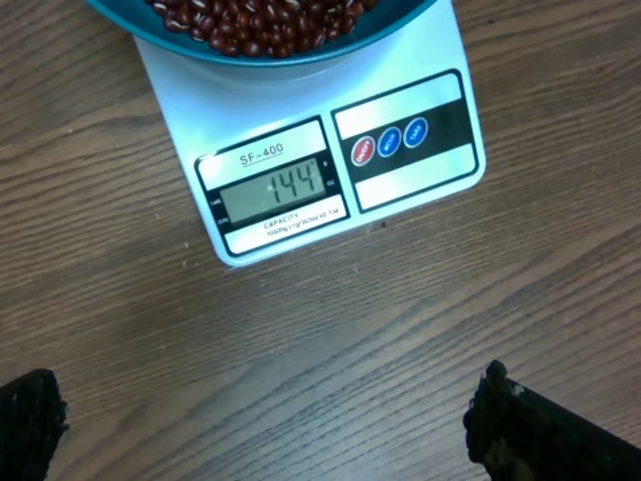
How far across, left or right, is the white scale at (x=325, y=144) from the jaws (inches)? Roughly is fine. Return JSON. Use signs: + is right.
Answer:
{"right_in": 1}
Given the gripper's current pointing direction, how far ahead of the fingertips is the white scale (inches)? Roughly is fine. Return JSON.
Answer:
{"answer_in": 6}
